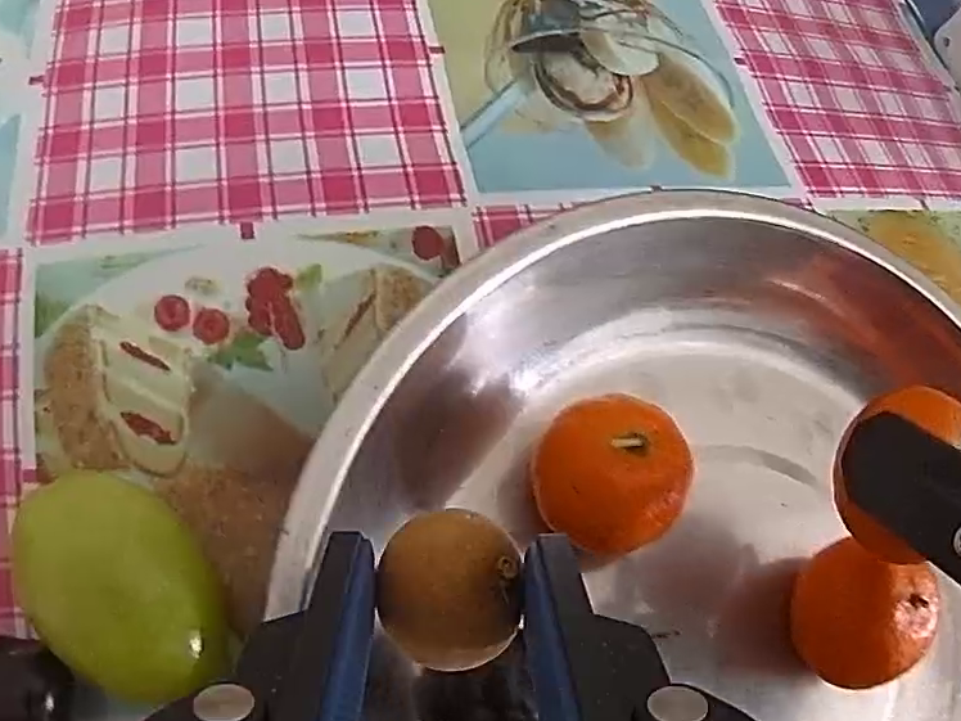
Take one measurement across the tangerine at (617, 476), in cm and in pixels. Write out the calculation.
True size ≈ 3.5 cm
Edges: (547, 426), (676, 518)
Size in pixels = √((676 − 547)² + (518 − 426)²) = 158 px
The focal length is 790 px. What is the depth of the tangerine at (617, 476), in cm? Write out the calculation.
Depth = focal length × true size / size in pixels = 790 × 3.5 / 158 = 17.5 cm
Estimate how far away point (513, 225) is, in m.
0.22
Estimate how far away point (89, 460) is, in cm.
17.2
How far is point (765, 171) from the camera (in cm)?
24.8
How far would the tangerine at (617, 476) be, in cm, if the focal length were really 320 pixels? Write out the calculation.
Depth = focal length × true size / size in pixels = 320 × 3.5 / 158 = 7.1 cm
